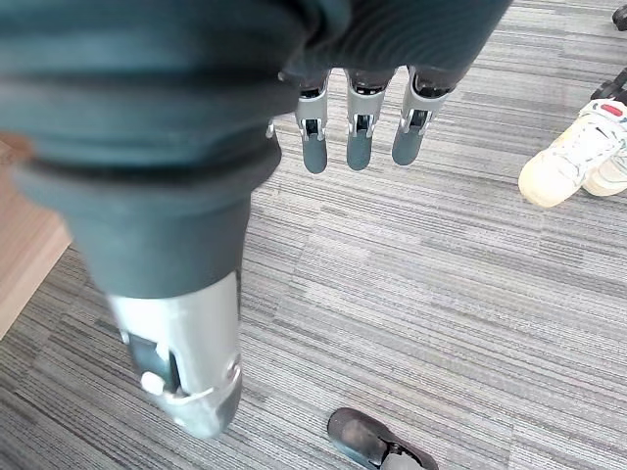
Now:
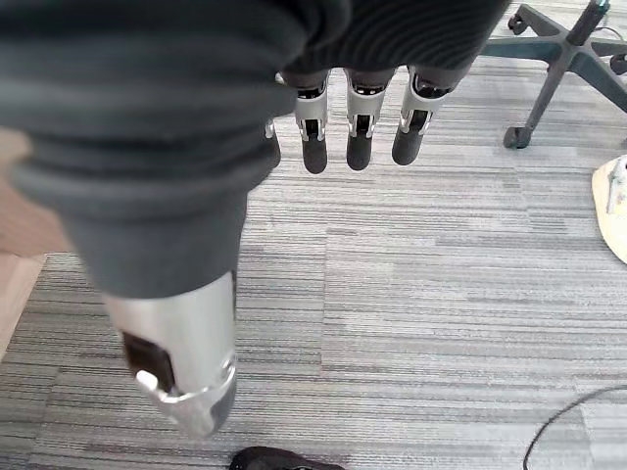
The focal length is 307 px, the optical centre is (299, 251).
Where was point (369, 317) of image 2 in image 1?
[329, 292]
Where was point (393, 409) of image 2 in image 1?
[318, 375]
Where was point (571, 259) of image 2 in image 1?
[572, 297]
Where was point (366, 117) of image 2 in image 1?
on the gripper
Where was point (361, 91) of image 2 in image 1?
on the gripper
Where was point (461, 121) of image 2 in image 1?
[505, 125]
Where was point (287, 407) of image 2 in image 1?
hidden
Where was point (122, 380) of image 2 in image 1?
hidden
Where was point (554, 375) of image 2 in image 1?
[495, 406]
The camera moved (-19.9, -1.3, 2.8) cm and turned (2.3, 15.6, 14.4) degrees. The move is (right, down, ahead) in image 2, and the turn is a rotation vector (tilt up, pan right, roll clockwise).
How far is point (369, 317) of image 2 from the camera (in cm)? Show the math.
In image 1: (329, 292)
Lens distortion: small
Corrected for the turn = (329, 292) rotated by (-2.3, -15.6, -14.4) degrees = (257, 307)
Parallax in x = 257 - 369 = -112 px
Pixels from centre = 257 - 299 = -42 px
Depth = (focal length * move right - pixels from centre * move ahead) / parallax = (307 * (-19.9) - (-42) * 2.8) / (-112) = (-6109.3 - (-117.6)) / (-112) = -5991.7 / (-112) = 53.5 cm
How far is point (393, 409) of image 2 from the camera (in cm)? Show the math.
In image 1: (318, 375)
Lens distortion: small
Corrected for the turn = (318, 375) rotated by (-2.3, -15.6, -14.4) degrees = (267, 392)
Parallax in x = 267 - 393 = -126 px
Pixels from centre = 267 - 299 = -32 px
Depth = (focal length * move right - pixels from centre * move ahead) / parallax = (307 * (-19.9) - (-32) * 2.8) / (-126) = (-6109.3 - (-89.6)) / (-126) = -6019.7 / (-126) = 47.8 cm
